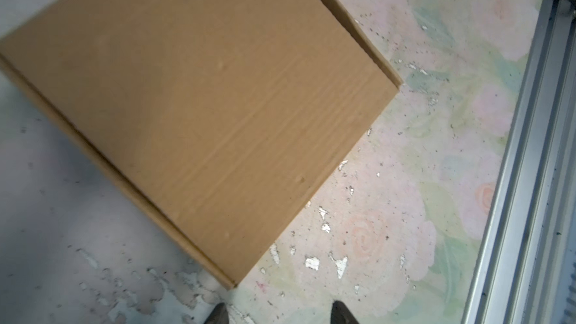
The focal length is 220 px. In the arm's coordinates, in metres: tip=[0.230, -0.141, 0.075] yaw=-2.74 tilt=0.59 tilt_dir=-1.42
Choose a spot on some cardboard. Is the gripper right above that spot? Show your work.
Cardboard: at (216, 82)
Going straight down, the gripper lands at: (260, 269)
Offset right in the image ≈ -0.030 m
Offset up in the image ≈ 0.104 m
Image right, in the arm's axes = (cos(yaw), sin(yaw)) = (cos(-2.74), sin(-2.74)) = (-0.920, -0.391)
Image up, in the arm's axes = (-sin(yaw), cos(yaw)) = (0.391, -0.920)
Move = offset right · image right + offset up · image up = -0.030 · (-0.920, -0.391) + 0.104 · (0.391, -0.920) = (0.068, -0.084) m
Target = tip + move = (0.230, -0.141) + (0.068, -0.084) = (0.298, -0.225) m
Length of the move = √(0.068² + (-0.084)²) = 0.108 m
Lined up (within 0.02 m)? 0.108 ≥ 0.02, so no
